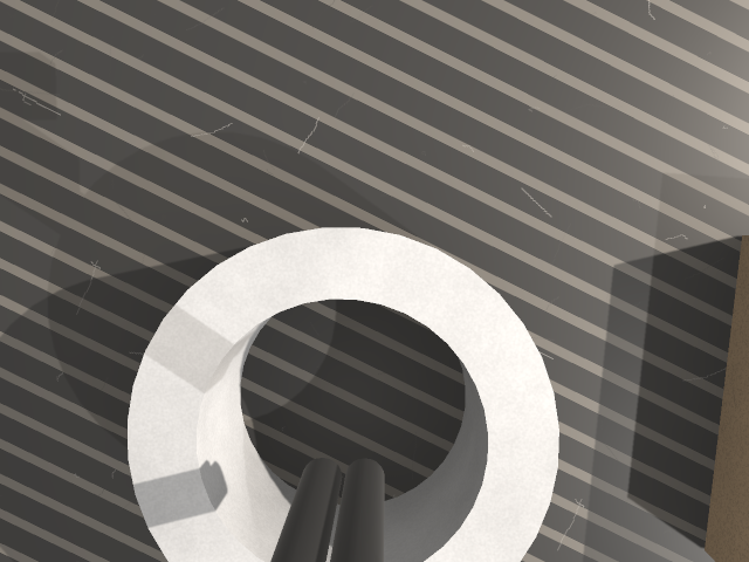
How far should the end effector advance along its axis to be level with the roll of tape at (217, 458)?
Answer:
Around 30 mm to go.
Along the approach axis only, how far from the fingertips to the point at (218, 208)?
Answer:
Estimated 62 mm.
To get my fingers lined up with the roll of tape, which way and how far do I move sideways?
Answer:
About 38 mm left.
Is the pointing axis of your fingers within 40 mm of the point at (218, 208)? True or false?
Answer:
False
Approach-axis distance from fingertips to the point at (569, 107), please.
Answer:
62 mm in the pointing direction.
